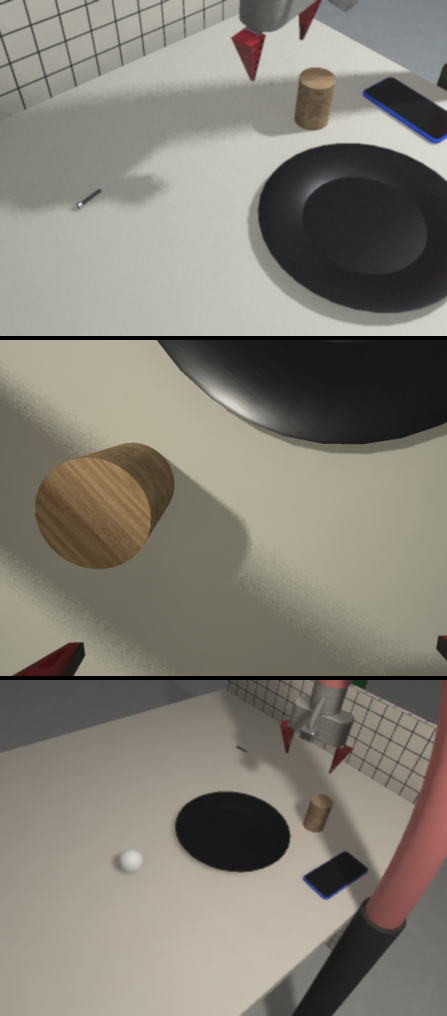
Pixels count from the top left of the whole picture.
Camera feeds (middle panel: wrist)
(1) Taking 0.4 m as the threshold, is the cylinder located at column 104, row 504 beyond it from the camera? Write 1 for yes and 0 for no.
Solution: 0
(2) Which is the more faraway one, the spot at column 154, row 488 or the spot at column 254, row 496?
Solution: the spot at column 254, row 496
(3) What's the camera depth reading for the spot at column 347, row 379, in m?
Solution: about 0.212 m
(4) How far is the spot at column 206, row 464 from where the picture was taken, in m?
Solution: about 0.235 m
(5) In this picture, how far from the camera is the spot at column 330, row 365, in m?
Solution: about 0.212 m
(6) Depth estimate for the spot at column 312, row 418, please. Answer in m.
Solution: about 0.214 m
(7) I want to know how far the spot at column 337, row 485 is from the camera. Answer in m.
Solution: about 0.238 m
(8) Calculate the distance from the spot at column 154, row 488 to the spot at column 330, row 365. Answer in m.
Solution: about 0.123 m
